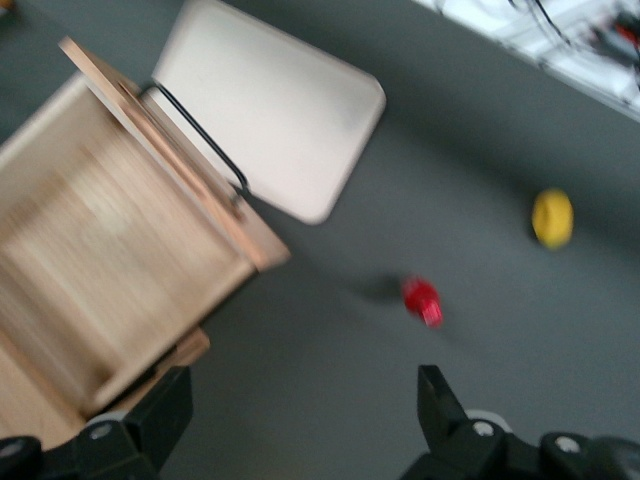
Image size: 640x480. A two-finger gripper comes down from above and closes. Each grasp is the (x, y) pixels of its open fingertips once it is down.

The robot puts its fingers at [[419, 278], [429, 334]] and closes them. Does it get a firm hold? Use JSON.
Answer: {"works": true}

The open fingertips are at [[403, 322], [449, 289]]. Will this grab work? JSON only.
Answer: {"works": true}

